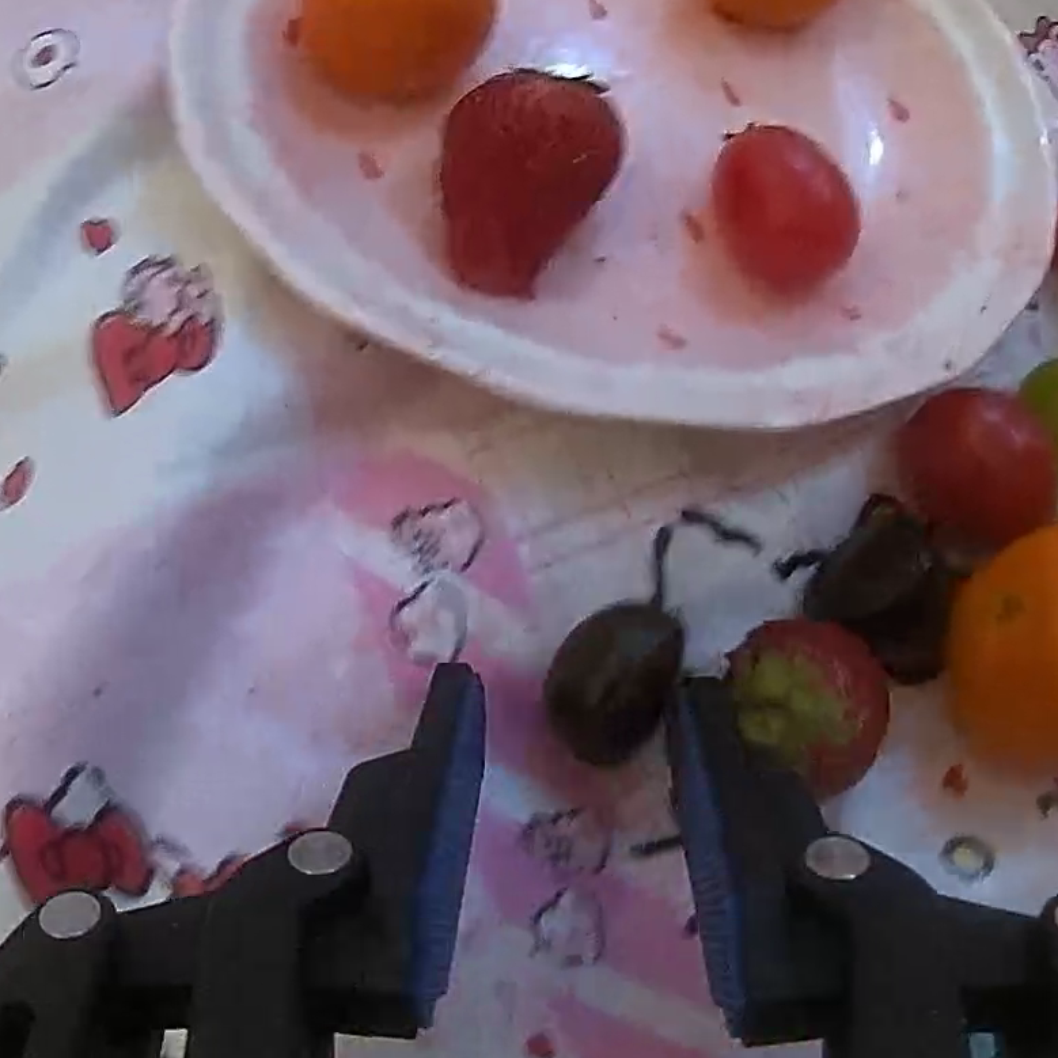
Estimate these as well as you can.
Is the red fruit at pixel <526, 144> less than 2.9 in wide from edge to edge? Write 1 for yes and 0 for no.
1
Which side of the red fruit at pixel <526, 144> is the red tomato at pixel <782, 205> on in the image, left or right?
Right
